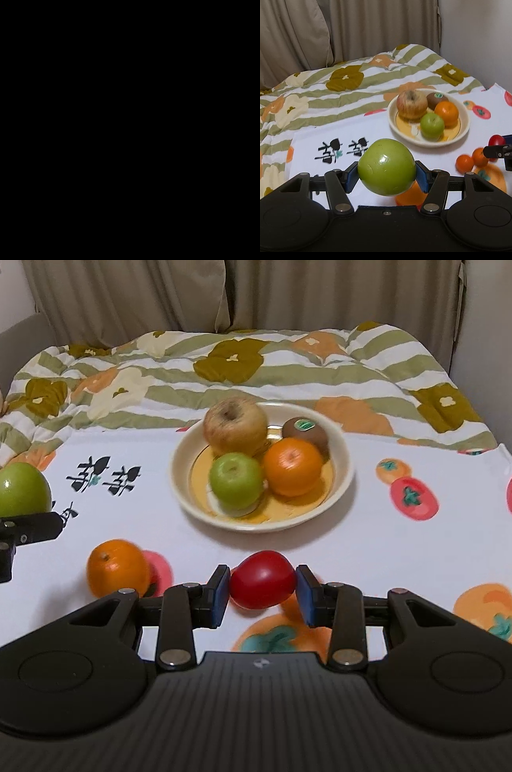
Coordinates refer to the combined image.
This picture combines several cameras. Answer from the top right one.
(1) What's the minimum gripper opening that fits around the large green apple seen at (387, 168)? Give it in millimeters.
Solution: Roughly 49 millimetres
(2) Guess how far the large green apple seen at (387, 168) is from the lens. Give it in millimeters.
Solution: Roughly 115 millimetres
